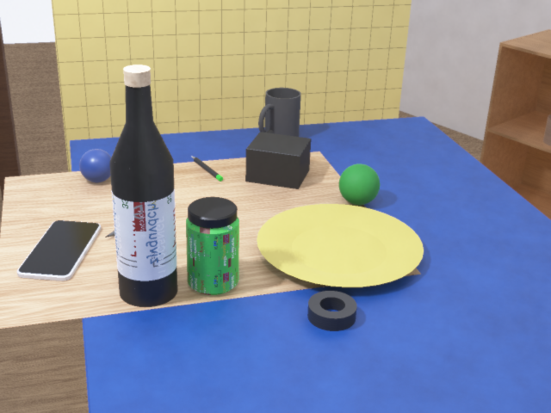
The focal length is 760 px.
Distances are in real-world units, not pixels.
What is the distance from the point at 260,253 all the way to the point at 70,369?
4.434 feet

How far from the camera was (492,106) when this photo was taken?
8.104 ft

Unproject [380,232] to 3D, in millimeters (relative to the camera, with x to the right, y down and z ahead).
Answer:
(158, 40, 1146)

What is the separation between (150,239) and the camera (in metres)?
0.924

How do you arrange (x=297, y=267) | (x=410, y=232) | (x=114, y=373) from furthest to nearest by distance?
(x=410, y=232) > (x=297, y=267) > (x=114, y=373)

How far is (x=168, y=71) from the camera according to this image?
159.1 cm

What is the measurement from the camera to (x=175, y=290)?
98.8 centimetres

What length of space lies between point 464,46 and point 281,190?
2888mm

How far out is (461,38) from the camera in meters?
3.890

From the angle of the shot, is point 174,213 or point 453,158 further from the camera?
point 453,158

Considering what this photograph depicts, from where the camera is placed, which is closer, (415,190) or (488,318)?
(488,318)

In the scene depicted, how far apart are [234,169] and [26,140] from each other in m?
2.699

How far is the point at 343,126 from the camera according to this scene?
1561 millimetres

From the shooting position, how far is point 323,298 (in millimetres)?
965

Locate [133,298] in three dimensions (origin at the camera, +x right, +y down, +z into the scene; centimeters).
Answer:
(-18.1, 11.6, 96.4)

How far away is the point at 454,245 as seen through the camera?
1.134 m

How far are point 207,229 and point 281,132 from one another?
53.6 cm

